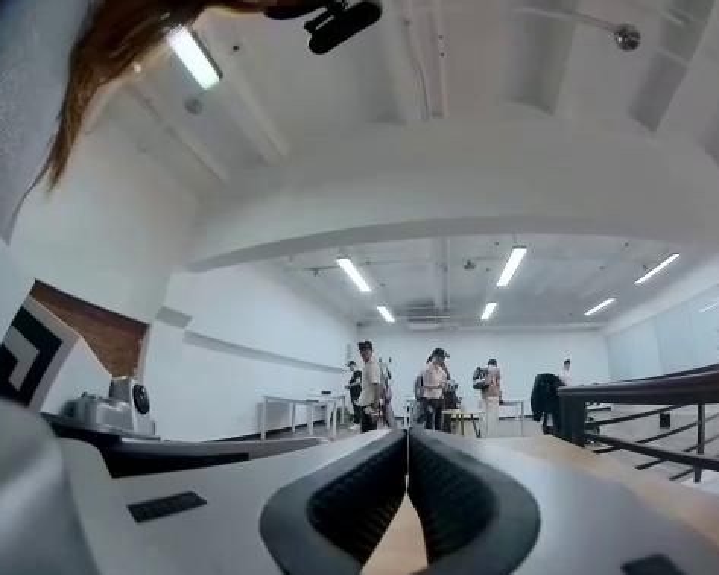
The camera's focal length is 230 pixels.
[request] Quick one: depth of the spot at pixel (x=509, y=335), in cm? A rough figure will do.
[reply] 479 centimeters or so.
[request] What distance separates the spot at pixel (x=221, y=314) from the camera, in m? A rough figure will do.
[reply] Its depth is about 3.11 meters.
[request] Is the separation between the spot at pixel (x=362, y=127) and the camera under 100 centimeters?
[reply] no
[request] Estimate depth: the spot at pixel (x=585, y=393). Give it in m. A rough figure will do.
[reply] The spot at pixel (x=585, y=393) sits about 0.70 meters away.
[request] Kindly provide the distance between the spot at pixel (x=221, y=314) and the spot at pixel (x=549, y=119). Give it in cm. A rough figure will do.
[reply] Around 466 centimeters, point to point.
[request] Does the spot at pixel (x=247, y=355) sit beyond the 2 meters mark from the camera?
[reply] yes
